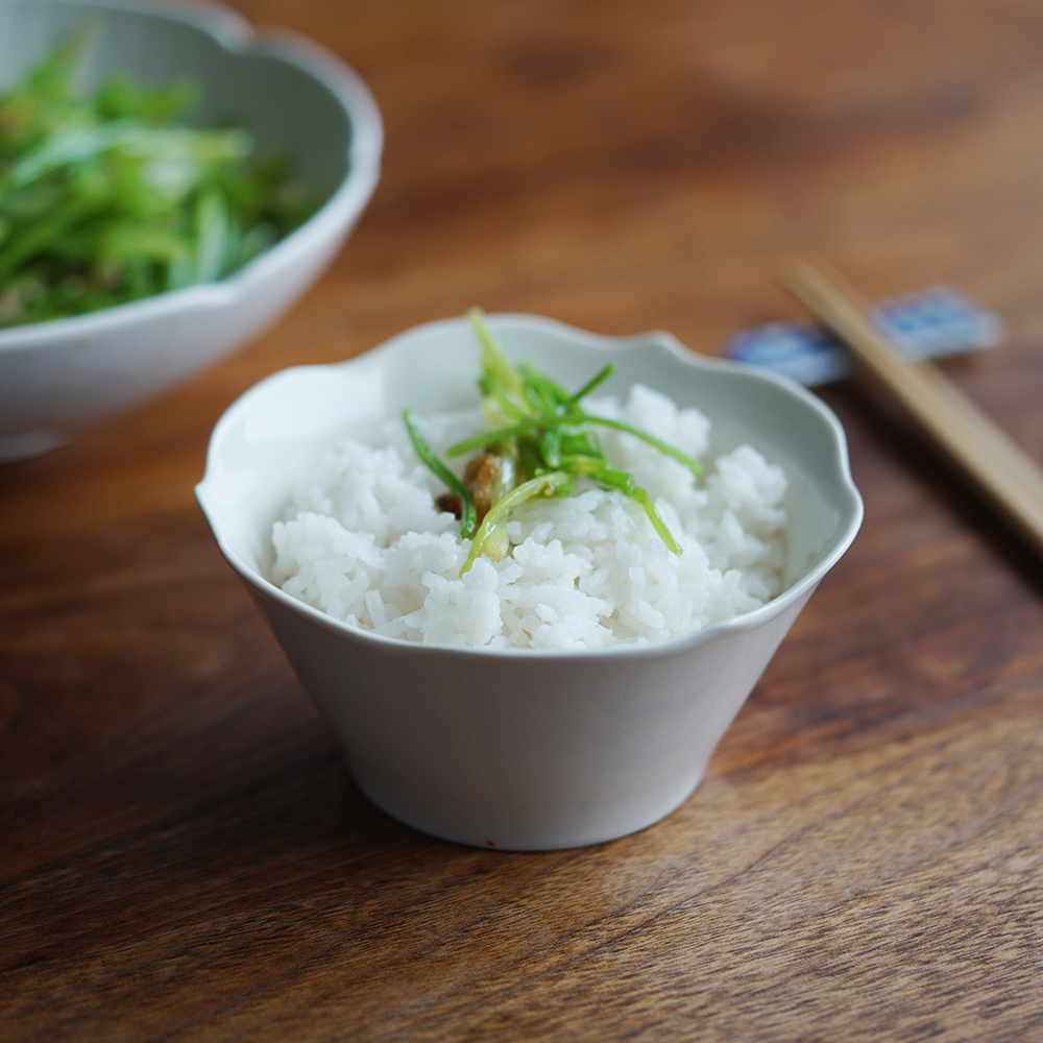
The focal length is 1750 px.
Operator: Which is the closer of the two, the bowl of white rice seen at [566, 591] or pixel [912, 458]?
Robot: bowl of white rice seen at [566, 591]
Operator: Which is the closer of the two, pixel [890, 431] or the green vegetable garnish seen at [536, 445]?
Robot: green vegetable garnish seen at [536, 445]
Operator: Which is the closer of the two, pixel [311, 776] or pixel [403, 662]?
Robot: pixel [403, 662]
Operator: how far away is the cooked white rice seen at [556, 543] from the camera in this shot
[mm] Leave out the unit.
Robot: 308
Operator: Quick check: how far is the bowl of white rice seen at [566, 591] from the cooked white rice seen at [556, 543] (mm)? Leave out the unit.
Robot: 11
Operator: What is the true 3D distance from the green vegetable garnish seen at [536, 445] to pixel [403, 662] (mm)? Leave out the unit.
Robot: 67
